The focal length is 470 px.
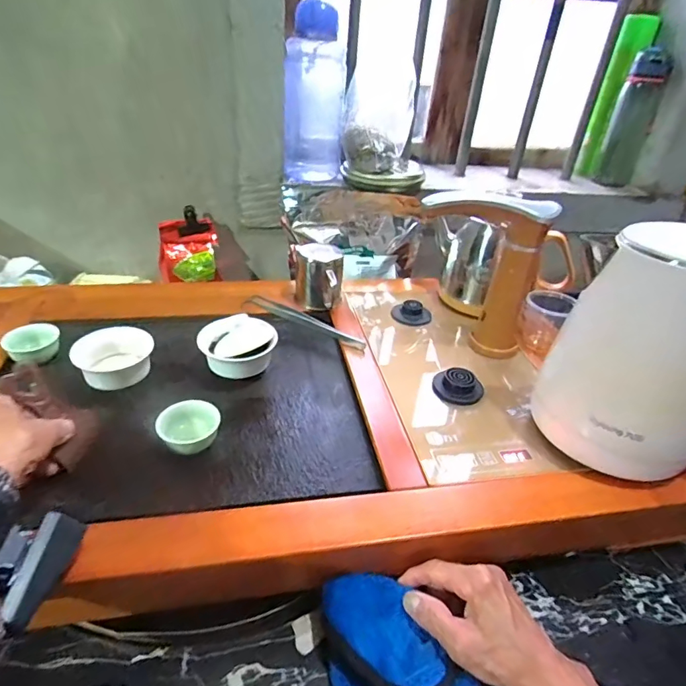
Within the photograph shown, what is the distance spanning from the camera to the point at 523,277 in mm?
552

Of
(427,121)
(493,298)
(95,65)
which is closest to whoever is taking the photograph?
(493,298)

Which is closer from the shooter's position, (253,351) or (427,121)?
(253,351)

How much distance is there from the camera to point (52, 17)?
638 millimetres

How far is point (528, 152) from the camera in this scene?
110.6cm

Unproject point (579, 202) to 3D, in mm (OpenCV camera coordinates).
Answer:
(450, -267, 896)

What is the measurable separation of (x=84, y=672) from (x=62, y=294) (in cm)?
47.7

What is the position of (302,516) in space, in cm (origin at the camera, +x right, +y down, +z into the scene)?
(-3.2, 13.8, 36.9)

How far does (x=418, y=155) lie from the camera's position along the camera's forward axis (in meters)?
1.013

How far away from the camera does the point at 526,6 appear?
0.888 metres

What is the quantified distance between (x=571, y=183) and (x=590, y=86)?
17.8 cm

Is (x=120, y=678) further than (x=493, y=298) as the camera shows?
No

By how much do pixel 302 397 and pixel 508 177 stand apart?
71.7cm

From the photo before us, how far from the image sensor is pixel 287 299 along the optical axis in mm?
684

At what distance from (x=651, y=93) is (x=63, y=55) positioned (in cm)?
103.5

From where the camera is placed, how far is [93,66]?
2.208 ft

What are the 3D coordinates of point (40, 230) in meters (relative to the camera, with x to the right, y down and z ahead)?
(-0.489, -0.181, 0.746)

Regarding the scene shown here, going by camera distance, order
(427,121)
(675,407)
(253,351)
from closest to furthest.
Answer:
1. (675,407)
2. (253,351)
3. (427,121)

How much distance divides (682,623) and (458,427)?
0.247 metres

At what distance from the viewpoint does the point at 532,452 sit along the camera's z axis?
0.458 metres

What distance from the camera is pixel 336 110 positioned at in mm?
804

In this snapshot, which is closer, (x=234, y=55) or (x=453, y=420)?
(x=453, y=420)

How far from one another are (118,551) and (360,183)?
0.657 meters
